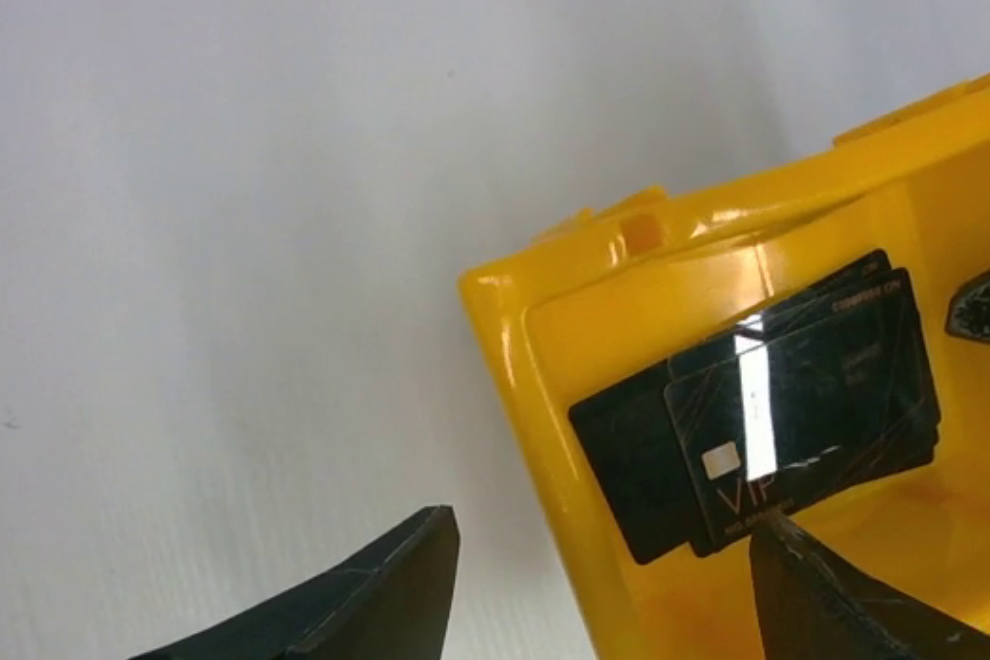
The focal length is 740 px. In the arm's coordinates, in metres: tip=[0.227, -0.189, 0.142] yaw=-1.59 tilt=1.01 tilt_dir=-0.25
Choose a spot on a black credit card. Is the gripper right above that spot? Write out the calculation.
Black credit card: pixel (818, 387)
Spot straight below the gripper: (587, 527)
Gap right in the image: about 0.090 m
Gap up in the image: about 0.040 m
Image right, in the arm's axes = (cos(yaw), sin(yaw)) = (cos(-1.59), sin(-1.59)) = (-0.019, -1.000)
Image up, in the arm's axes = (-sin(yaw), cos(yaw)) = (1.000, -0.019)
Move = gap right * image right + gap up * image up = 0.090 * (-0.019, -1.000) + 0.040 * (1.000, -0.019) = (0.038, -0.091) m
New position = tip + move = (0.227, -0.189) + (0.038, -0.091) = (0.265, -0.280) m
Distance to move = sqrt(0.038^2 + (-0.091)^2) = 0.099 m
Lined up (within 0.02 m)? 0.099 >= 0.02, so no
